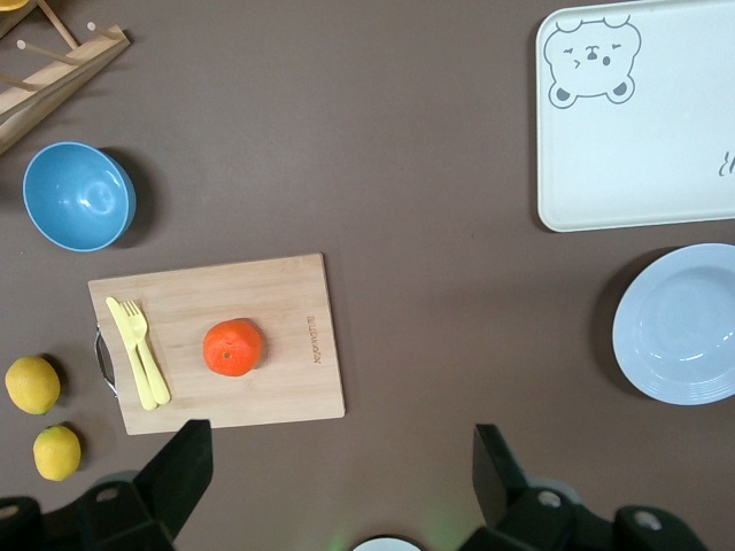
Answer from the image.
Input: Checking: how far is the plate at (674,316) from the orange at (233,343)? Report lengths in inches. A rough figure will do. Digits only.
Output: 23
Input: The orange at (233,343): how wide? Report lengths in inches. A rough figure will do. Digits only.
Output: 3
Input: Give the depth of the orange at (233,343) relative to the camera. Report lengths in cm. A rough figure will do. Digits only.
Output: 56
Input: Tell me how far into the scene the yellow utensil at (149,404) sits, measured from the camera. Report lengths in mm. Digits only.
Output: 638
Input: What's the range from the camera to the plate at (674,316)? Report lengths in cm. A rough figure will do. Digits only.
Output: 59
